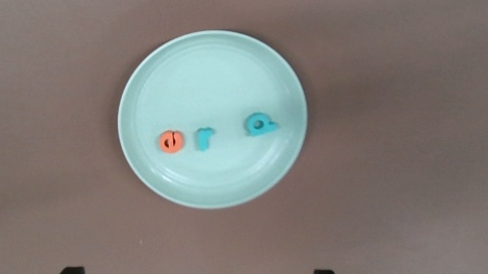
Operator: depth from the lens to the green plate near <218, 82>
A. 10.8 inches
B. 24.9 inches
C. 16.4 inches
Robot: C
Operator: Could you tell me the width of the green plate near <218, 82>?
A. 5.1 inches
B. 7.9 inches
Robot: B
